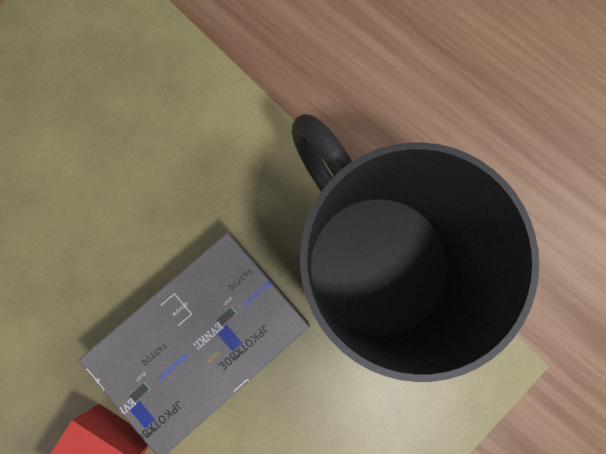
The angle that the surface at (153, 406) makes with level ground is 0 degrees.
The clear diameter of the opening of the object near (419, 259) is 0.085 meters.
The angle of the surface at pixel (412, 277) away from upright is 90 degrees.
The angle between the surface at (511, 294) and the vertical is 2 degrees.
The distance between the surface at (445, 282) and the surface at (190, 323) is 0.141 meters.
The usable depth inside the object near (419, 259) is 0.101 meters.
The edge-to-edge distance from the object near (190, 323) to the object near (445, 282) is 0.009 meters.
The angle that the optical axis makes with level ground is 84 degrees.
